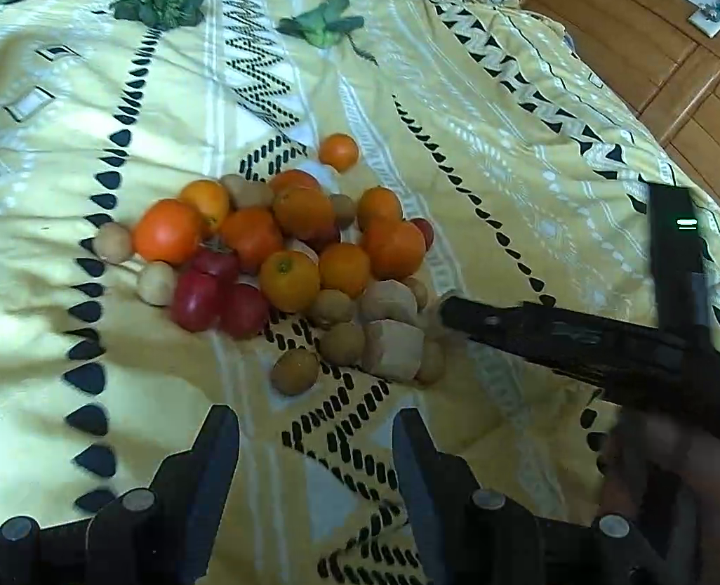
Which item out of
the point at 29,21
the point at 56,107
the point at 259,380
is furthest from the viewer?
the point at 29,21

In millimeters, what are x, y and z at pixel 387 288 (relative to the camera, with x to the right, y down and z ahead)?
(17, -3, 262)

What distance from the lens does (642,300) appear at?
1.244 ft

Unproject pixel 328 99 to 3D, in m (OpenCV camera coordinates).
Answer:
(-0.032, -0.212, 0.440)

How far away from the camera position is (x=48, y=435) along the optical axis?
0.130 m

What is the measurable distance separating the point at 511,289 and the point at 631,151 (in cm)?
47.5

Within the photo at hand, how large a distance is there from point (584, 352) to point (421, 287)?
14.1cm

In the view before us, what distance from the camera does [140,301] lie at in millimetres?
205

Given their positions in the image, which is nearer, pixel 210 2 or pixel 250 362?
pixel 250 362

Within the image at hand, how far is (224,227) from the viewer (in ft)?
0.807

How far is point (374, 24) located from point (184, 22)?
1.543 feet

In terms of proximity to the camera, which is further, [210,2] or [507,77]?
[507,77]

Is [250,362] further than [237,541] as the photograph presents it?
Yes

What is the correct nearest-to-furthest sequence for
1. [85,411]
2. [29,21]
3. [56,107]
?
[85,411]
[56,107]
[29,21]

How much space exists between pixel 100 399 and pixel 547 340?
18.7cm

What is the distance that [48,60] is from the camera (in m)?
0.282

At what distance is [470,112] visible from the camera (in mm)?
589

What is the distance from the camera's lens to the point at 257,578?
0.456 ft

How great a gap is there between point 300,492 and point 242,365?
0.071m

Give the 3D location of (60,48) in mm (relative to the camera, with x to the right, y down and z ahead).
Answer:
(-290, -250, 300)

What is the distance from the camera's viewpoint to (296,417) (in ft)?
0.653

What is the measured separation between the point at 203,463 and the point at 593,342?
0.151 meters

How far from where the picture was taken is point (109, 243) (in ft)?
0.680
